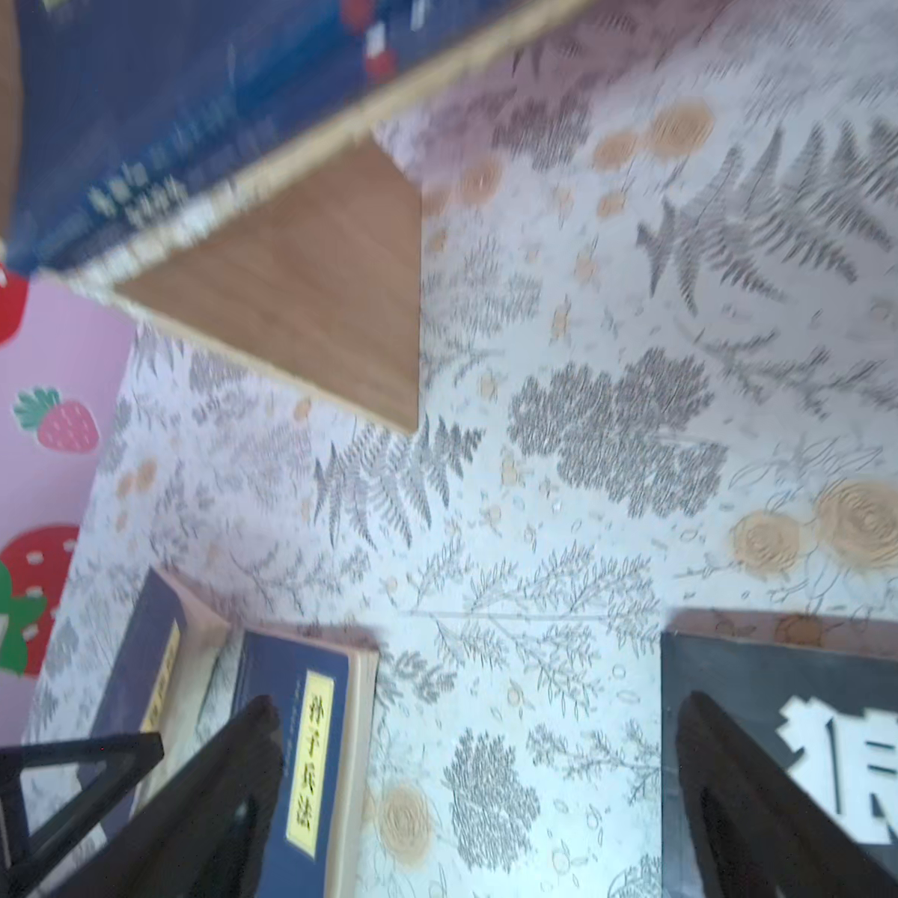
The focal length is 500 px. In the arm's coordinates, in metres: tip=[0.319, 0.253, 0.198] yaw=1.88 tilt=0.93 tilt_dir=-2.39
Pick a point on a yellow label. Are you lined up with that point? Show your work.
Yellow label: at (315, 721)
Going straight down, the gripper lands at: (664, 676)
Offset right in the picture ≈ -0.221 m
Offset up in the picture ≈ -0.033 m
Picture right, in the arm's axes = (cos(yaw), sin(yaw)) = (cos(1.88), sin(1.88)) = (-0.304, 0.953)
Picture up, in the arm's axes = (-sin(yaw), cos(yaw)) = (-0.953, -0.304)
Move = offset right × picture right + offset up × picture up = -0.221 × (-0.304, 0.953) + (-0.033) × (-0.953, -0.304) = (0.099, -0.201) m
Target = tip + move = (0.319, 0.253) + (0.099, -0.201) = (0.418, 0.052) m
Distance to move = √(0.099² + (-0.201)²) = 0.224 m
Lined up (within 0.02 m)? 0.224 ≥ 0.02, so no
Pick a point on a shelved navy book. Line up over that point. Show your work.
Shelved navy book: at (165, 91)
Going straight down, the gripper lands at: (664, 676)
Offset right in the picture ≈ -0.068 m
Offset up in the picture ≈ 0.141 m
Picture right, in the arm's axes = (cos(yaw), sin(yaw)) = (cos(1.88), sin(1.88)) = (-0.304, 0.953)
Picture up, in the arm's axes = (-sin(yaw), cos(yaw)) = (-0.953, -0.304)
Move = offset right × picture right + offset up × picture up = -0.068 × (-0.304, 0.953) + 0.141 × (-0.953, -0.304) = (-0.114, -0.108) m
Target = tip + move = (0.319, 0.253) + (-0.114, -0.108) = (0.205, 0.145) m
Distance to move = √((-0.114)² + (-0.108)²) = 0.157 m
Lined up before moving (within 0.02 m)? 0.157 ≥ 0.02, so no
